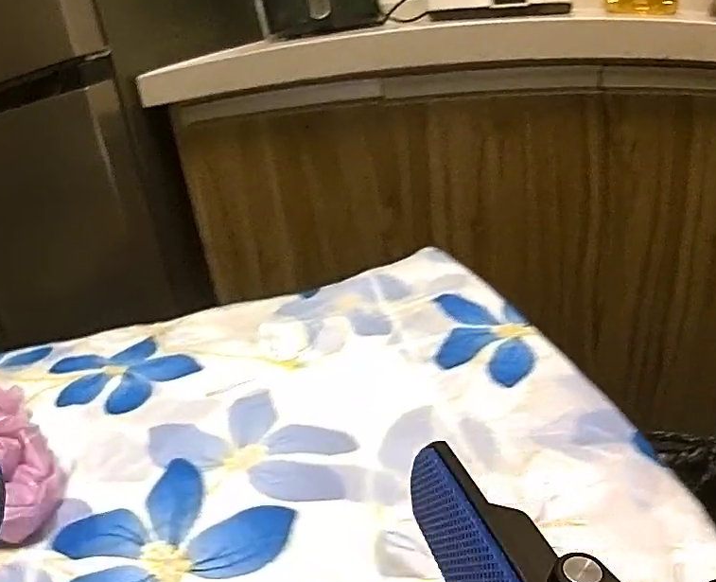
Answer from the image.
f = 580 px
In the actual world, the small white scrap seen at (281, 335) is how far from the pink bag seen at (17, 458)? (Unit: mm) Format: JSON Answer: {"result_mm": 196}
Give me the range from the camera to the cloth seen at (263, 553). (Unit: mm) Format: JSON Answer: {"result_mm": 203}
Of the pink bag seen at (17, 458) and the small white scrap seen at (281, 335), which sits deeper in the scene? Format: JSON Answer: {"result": "small white scrap"}
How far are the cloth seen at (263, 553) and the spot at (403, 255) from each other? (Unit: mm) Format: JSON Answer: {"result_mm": 651}
